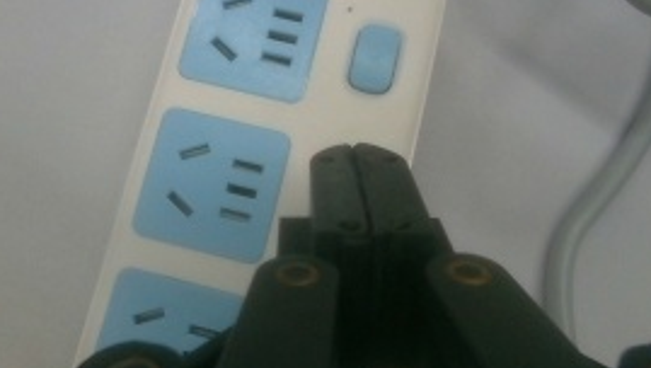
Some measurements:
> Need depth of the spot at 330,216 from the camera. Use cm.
8.4
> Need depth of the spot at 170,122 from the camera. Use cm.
13.6
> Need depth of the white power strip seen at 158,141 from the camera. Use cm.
13.5
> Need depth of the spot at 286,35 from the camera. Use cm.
13.9
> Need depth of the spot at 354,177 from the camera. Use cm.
9.5
